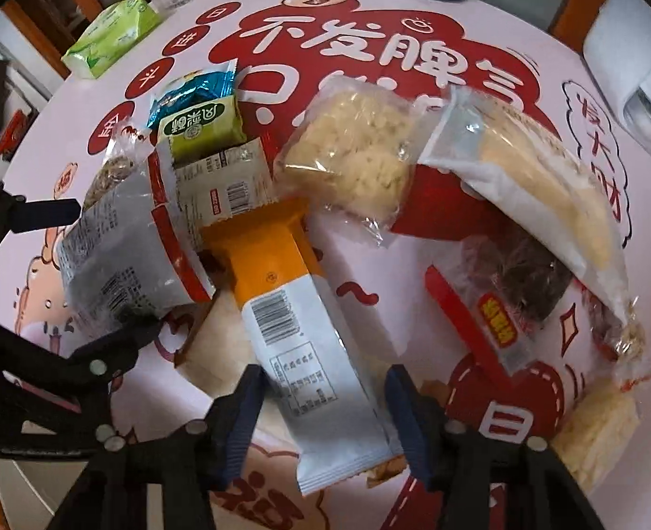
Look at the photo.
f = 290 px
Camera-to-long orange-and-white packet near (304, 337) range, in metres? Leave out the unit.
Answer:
0.106
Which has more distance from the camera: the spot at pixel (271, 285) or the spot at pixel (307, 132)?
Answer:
spot at pixel (307, 132)
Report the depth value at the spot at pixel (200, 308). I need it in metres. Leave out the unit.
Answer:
0.145
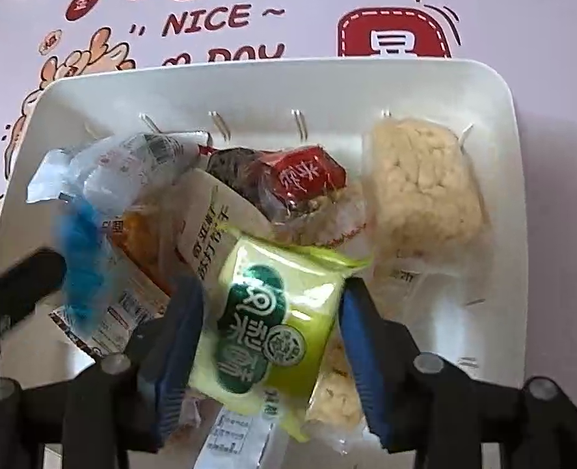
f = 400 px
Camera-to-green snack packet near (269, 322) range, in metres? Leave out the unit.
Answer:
0.116
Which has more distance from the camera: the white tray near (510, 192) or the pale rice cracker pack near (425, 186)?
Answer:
pale rice cracker pack
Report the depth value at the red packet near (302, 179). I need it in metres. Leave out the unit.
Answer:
0.215
